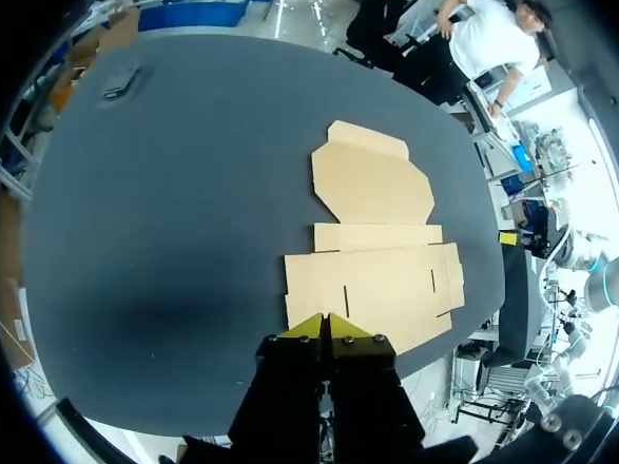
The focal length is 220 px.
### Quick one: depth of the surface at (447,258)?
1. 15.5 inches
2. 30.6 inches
1. 15.5 inches

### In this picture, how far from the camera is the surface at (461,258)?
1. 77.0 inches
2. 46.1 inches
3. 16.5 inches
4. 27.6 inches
3. 16.5 inches

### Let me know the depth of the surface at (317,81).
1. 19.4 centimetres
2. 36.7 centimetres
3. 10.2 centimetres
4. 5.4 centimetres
2. 36.7 centimetres

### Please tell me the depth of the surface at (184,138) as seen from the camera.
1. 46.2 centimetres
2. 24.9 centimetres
2. 24.9 centimetres

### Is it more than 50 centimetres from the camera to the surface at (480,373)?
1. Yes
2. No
1. Yes

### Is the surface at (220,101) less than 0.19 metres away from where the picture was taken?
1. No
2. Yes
1. No

